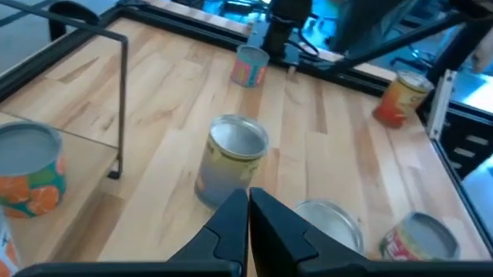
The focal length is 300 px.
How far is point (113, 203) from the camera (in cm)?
34.8
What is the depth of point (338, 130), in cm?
56.8
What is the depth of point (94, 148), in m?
0.341
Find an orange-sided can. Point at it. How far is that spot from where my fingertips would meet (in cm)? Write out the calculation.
Where the fingertips would meet: pixel (247, 202), depth ≈ 11.0 cm
Orange-sided can: pixel (409, 88), depth ≈ 56.8 cm
Ahead = object depth - fingertip depth = 56.8 - 11.0 = 45.8 cm
Right of the fingertips ≈ 34.8 cm
Down from the fingertips ≈ -13.2 cm
Distance = √(ahead² + right² + down²) = √(45.8² + 34.8² + (-13.2)²) = 59.0 cm
